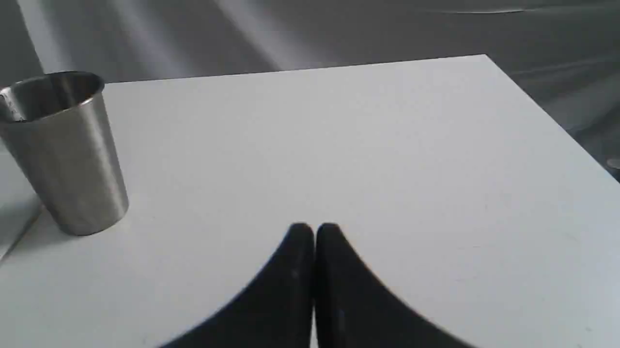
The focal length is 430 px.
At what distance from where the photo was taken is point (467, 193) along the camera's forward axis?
0.418 m

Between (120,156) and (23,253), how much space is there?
0.149 metres

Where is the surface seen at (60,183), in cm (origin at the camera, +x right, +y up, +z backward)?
(-19.1, -1.6, -33.3)

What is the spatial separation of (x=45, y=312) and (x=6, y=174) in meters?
0.207

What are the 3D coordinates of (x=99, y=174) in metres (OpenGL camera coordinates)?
(-0.169, -0.009, -0.349)

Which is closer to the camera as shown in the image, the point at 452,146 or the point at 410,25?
the point at 452,146

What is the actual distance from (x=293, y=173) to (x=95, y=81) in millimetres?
198

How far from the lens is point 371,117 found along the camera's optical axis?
0.550 meters

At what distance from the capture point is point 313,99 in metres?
0.596

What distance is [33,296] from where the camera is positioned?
31.9cm

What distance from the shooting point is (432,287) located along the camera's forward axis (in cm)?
32.2

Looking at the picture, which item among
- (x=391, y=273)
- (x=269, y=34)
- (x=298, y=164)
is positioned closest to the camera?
(x=391, y=273)

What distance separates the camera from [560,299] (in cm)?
31.3

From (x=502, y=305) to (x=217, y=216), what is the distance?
241 millimetres

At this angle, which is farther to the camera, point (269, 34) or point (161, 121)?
point (269, 34)

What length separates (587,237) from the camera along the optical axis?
0.367 meters

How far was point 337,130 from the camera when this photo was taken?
52.1 cm

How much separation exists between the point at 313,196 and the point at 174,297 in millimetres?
155

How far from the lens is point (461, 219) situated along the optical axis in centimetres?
38.6

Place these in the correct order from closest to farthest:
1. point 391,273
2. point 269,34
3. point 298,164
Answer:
1. point 391,273
2. point 298,164
3. point 269,34

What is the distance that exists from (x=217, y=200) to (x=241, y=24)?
0.454 metres

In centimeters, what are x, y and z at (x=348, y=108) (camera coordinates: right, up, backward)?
(4.9, 7.2, -56.9)

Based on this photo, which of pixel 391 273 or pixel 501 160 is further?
pixel 501 160
